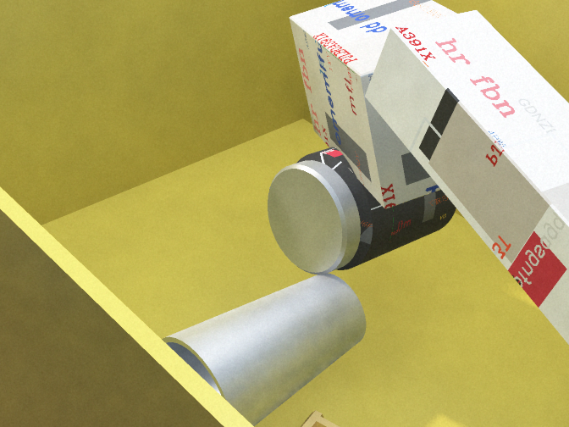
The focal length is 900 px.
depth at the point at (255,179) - 70.5 centimeters
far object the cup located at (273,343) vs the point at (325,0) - the point at (325,0)
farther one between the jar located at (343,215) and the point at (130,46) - the point at (130,46)
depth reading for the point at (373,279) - 62.0 centimeters
